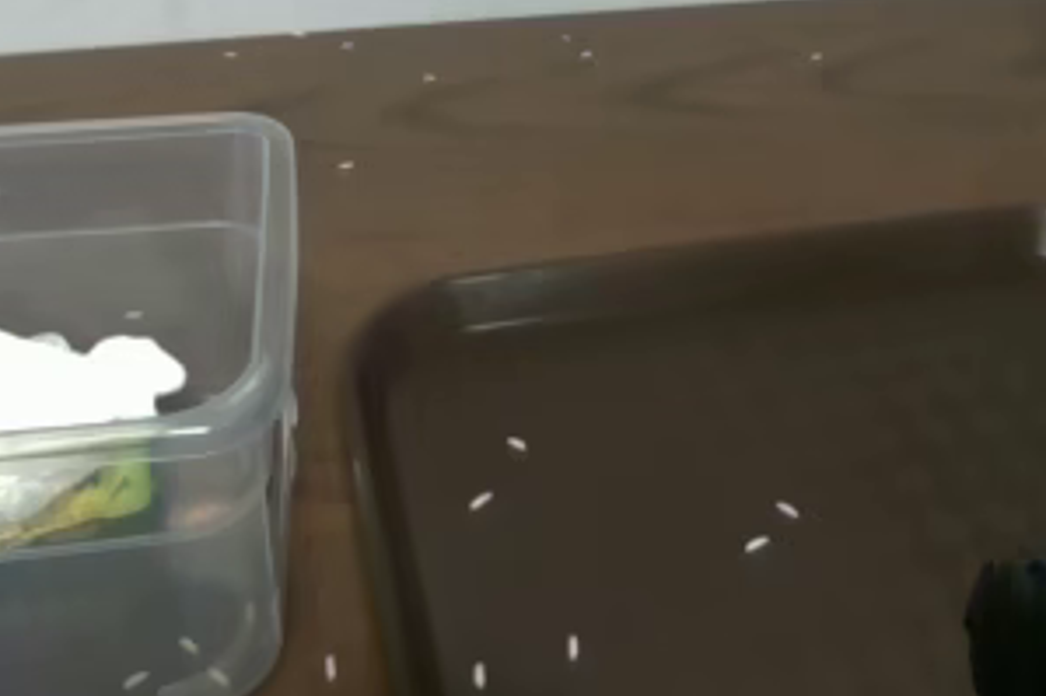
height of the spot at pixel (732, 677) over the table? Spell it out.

zero millimetres

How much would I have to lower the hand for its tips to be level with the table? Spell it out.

one hundred sixty-four millimetres

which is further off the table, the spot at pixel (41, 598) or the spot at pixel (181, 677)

the spot at pixel (41, 598)

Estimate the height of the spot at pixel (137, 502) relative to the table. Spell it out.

seventy-seven millimetres

